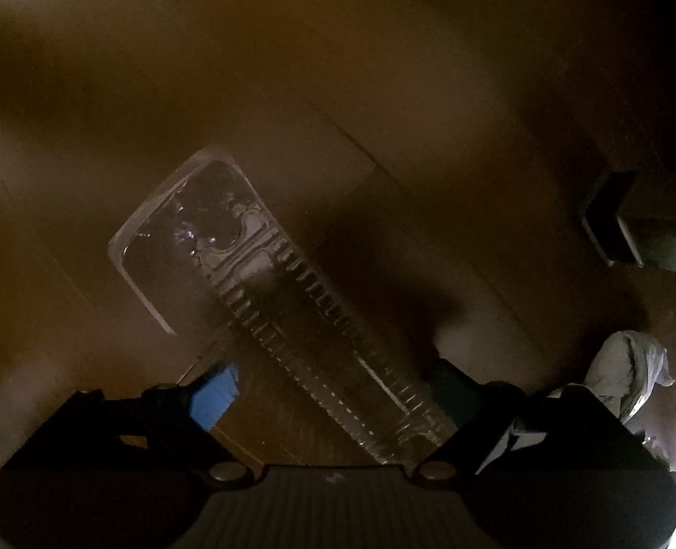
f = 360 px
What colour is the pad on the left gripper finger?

Blue

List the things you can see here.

A clear plastic package, a black gripper, a dark angular object and a crumpled whitish item on a brown surface.

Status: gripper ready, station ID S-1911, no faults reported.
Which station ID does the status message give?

The station ID is S-1911.

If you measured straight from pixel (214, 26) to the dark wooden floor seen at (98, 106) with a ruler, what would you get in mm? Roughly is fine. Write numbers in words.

Seventy millimetres.

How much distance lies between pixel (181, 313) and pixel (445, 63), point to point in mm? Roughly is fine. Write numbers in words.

One hundred sixty-seven millimetres.

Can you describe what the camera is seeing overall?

The camera looks down past a dark gripper at a dimly lit brown surface that looks like wood. A clear, moulded plastic piece lies across the middle. On the right there is a dark angular object and something pale and crumpled.

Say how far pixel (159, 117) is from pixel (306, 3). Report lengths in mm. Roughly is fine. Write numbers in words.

Eighty-seven millimetres.

